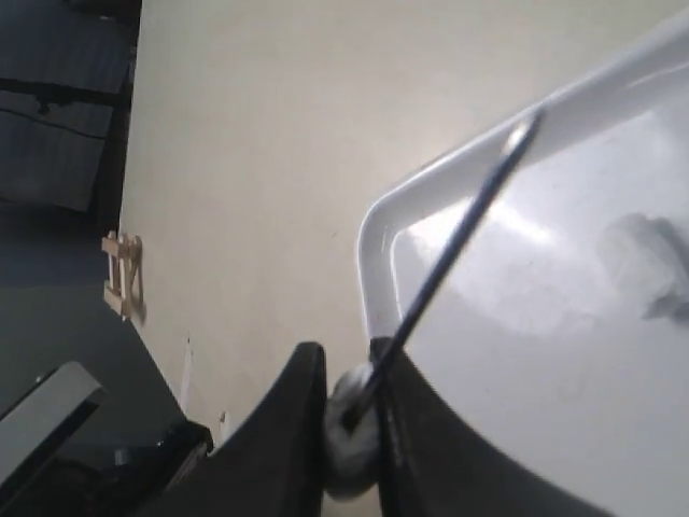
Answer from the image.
Of pixel column 41, row 75 and pixel column 523, row 21, the one with the larger depth is pixel column 41, row 75.
Pixel column 478, row 294 sits 21.5 centimeters from the camera.
Looking at pixel column 339, row 247 and pixel column 78, row 85, the camera sits closer to pixel column 339, row 247.
